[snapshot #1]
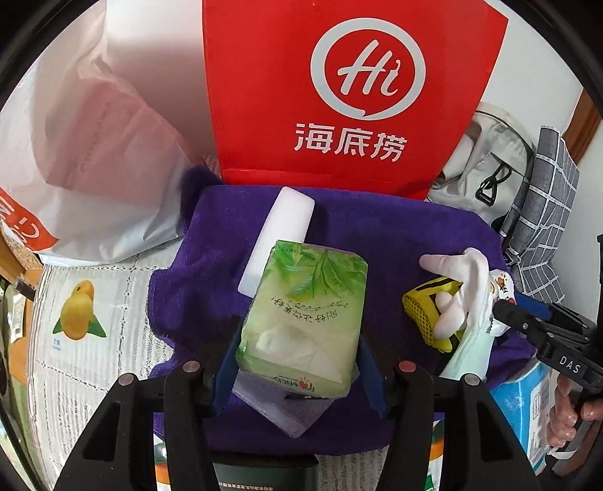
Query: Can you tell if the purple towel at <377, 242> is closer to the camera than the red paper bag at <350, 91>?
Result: no
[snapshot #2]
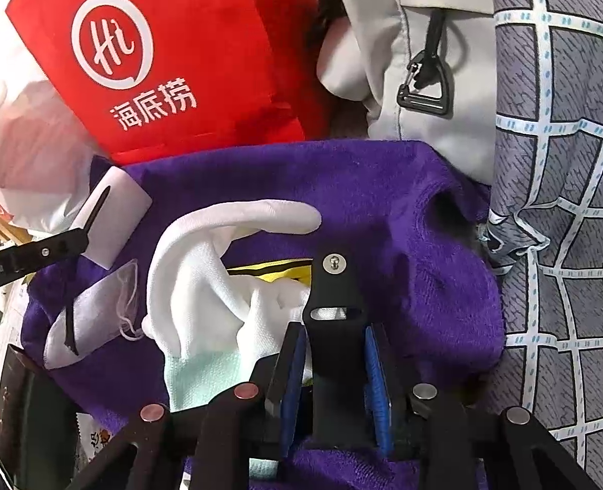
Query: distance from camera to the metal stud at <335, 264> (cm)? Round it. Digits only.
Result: 12
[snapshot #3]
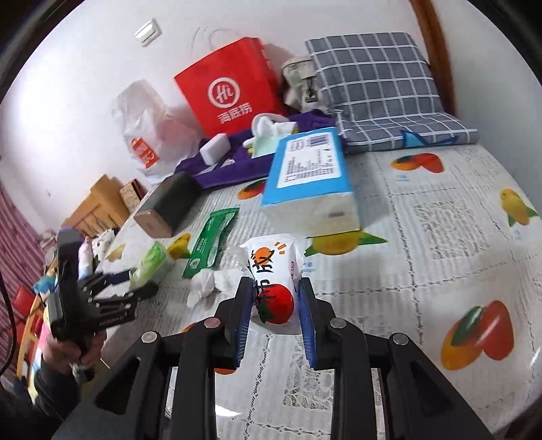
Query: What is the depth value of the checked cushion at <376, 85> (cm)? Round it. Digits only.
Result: 31
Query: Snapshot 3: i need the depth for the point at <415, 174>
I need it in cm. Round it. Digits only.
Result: 22
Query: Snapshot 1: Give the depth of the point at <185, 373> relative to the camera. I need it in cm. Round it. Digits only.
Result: 7
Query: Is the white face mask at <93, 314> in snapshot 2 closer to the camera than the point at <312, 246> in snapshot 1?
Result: no
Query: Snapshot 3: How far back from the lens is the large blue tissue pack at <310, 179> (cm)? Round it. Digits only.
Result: 20
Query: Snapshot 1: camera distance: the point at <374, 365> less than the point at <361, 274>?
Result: yes
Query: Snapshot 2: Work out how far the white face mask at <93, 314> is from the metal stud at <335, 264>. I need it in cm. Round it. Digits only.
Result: 21
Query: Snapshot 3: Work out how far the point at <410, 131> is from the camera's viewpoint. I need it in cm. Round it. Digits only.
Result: 26
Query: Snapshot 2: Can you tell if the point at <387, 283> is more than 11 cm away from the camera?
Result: yes
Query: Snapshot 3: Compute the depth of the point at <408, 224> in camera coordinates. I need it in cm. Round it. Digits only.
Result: 18
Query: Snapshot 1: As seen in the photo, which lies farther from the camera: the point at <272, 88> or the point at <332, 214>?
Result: point at <332, 214>
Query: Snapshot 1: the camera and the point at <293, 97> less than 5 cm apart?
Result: no
